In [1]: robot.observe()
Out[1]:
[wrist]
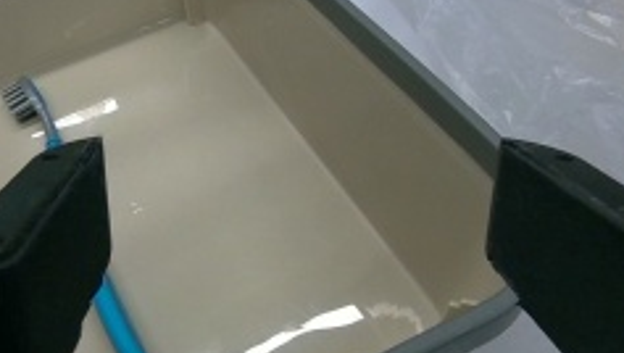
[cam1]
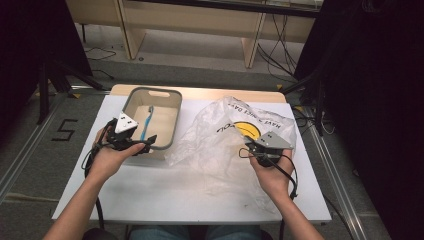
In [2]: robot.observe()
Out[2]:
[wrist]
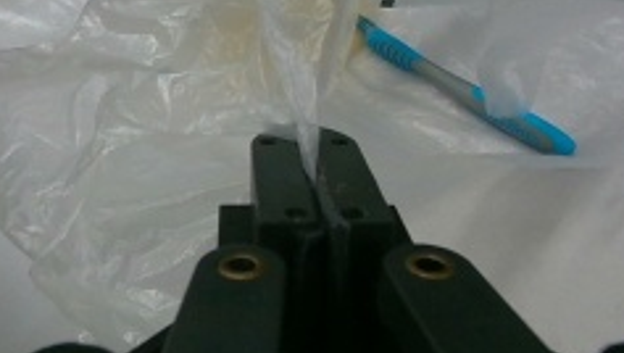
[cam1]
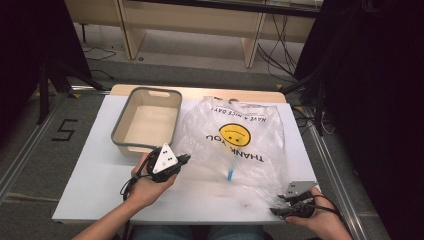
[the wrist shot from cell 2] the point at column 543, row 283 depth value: 21 centimetres
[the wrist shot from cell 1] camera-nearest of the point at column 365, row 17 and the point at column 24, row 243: the point at column 24, row 243
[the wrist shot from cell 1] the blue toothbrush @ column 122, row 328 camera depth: 21 centimetres
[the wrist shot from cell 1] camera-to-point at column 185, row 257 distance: 24 centimetres
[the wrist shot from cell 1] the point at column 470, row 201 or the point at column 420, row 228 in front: the point at column 470, row 201
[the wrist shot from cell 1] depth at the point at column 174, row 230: 25 centimetres
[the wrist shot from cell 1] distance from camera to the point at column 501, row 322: 14 centimetres
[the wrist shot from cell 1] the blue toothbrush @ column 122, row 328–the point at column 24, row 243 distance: 16 centimetres
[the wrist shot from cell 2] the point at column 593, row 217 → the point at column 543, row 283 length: 4 centimetres
